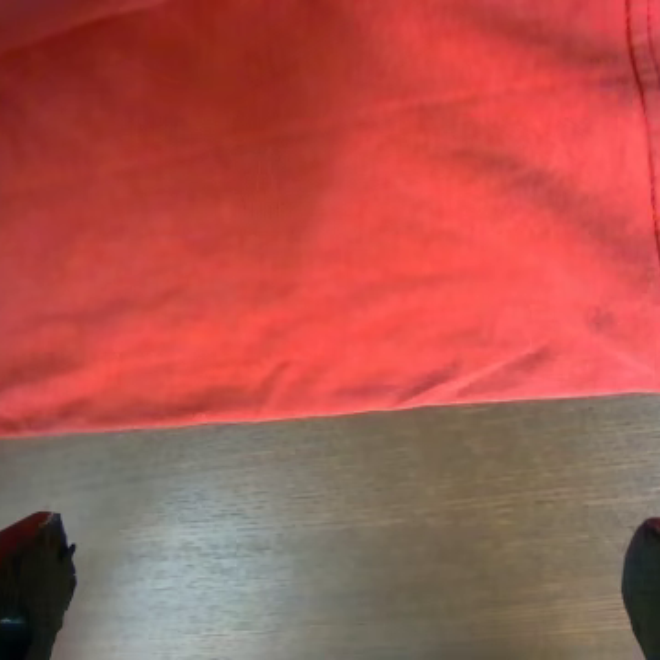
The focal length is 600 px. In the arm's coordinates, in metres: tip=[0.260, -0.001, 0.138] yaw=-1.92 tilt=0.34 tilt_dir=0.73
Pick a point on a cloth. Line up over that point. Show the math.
Cloth: pixel (153, 213)
Where the gripper would land: (462, 320)
Error right in the image ≈ -0.136 m
Error up in the image ≈ 0.038 m
Image right, in the arm's axes = (cos(yaw), sin(yaw)) = (cos(-1.92), sin(-1.92)) = (-0.342, -0.940)
Image up, in the arm's axes = (-sin(yaw), cos(yaw)) = (0.940, -0.342)
Move = error right · image right + error up · image up = -0.136 · (-0.342, -0.940) + 0.038 · (0.940, -0.342) = (0.082, 0.115) m
Goal = tip + move = (0.260, -0.001) + (0.082, 0.115) = (0.342, 0.114) m
Length of the move = √(0.082² + 0.115²) = 0.141 m
Lined up to begin with (within 0.02 m)? 0.141 ≥ 0.02, so no
